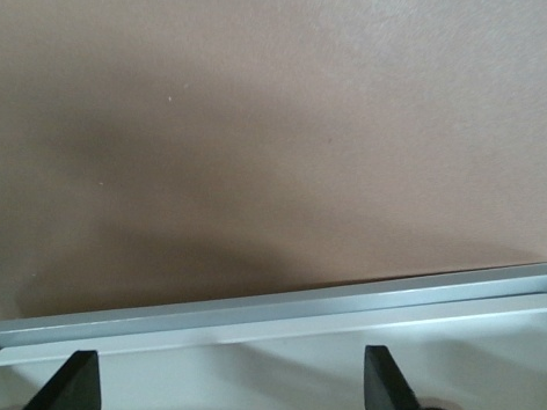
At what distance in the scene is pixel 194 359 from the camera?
0.18m

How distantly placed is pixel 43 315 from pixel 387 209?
17.2 cm

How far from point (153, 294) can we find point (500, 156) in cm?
16.6

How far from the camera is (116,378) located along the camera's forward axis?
187 mm

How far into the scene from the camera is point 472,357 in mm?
185

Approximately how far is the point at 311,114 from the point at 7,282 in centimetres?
16.4

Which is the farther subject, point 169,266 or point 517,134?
point 169,266

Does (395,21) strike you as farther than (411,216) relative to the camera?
No

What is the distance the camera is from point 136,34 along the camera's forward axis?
6.82 inches

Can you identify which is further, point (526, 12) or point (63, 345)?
point (63, 345)

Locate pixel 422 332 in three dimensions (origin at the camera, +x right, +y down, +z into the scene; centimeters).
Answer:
(5.9, 5.1, 18.2)

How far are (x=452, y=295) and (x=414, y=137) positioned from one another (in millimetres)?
69

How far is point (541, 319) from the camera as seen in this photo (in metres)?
0.18

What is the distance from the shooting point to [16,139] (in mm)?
189

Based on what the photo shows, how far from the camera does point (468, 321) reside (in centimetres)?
18.1

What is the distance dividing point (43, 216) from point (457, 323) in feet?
0.60

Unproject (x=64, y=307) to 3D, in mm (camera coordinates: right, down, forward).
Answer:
(-102, 50, 217)

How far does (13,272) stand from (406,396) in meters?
0.18

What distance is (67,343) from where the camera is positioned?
0.635 feet

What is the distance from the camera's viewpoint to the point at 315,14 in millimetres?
170

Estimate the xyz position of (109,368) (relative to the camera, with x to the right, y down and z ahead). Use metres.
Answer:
(-0.068, 0.068, 0.186)
